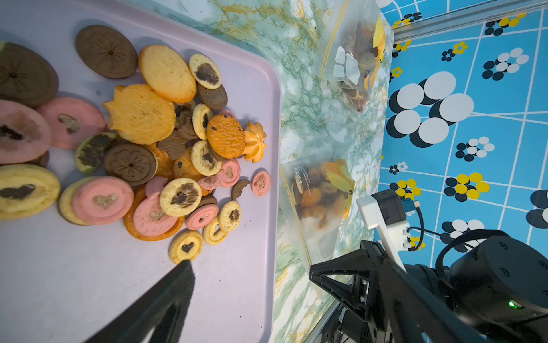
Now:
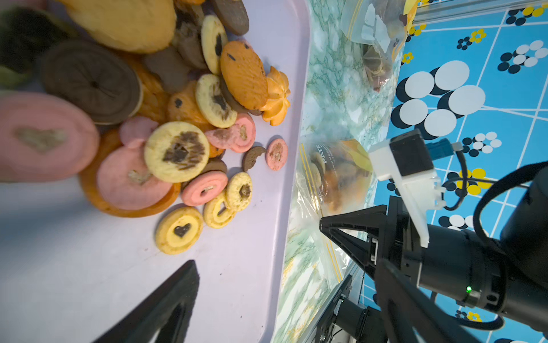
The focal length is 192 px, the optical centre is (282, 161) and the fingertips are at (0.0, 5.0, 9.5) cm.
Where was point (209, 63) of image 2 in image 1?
[199, 135]
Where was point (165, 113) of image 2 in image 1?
[172, 171]
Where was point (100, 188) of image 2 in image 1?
[135, 224]
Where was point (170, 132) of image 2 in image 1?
[175, 186]
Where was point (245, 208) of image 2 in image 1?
[235, 228]
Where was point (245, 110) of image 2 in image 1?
[227, 159]
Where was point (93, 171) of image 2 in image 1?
[131, 214]
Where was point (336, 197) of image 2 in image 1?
[321, 213]
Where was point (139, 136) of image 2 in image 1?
[156, 191]
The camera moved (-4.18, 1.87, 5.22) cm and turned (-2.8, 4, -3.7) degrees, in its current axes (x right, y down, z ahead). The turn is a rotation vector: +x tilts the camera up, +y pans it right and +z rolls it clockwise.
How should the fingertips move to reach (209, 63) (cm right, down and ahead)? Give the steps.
Same point in image 1: (199, 135)
Lens distortion: small
Corrected for the turn = (199, 135) rotated by (2.8, -4, 3.7) degrees = (184, 118)
Disparity in y = 118 − 63 = 55 px
Pixels from centre = 118 − 161 = -43 px
Depth = (focal length × move down − pixels from centre × move ahead) / disparity = (192 × 1.87 − (-43) × 5.22) / 55 = (359.04 − (-224.46)) / 55 = 583.5 / 55 = 10.6 cm
Right of the camera ≈ -4.0 cm
Down from the camera ≈ -5.1 cm
From the fingertips = (right, down, depth) − fingertips = (-4.0, -5.1, 10.6) − (0.0, 5.0, 9.5) = (-4.0, -10.1, 1.1) cm
Is that point where the fingertips would close? no
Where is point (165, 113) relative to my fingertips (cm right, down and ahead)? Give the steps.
Same point in image 1: (172, 171)
Lens distortion: small, but non-square pixels can throw off triangulation
Depth by eye ≈ 10.5 cm
Right of the camera = (x − centre x) × depth / focal length = (165 − 282) × 10.5 / 192 = -6.4 cm
Down from the camera = (y − centre y) × depth / focal length = (113 − 161) × 10.5 / 192 = -2.6 cm
From the fingertips = (right, down, depth) − fingertips = (-6.4, -2.6, 10.5) − (0.0, 5.0, 9.5) = (-6.4, -7.6, 1.0) cm
Is that point where the fingertips would close? no
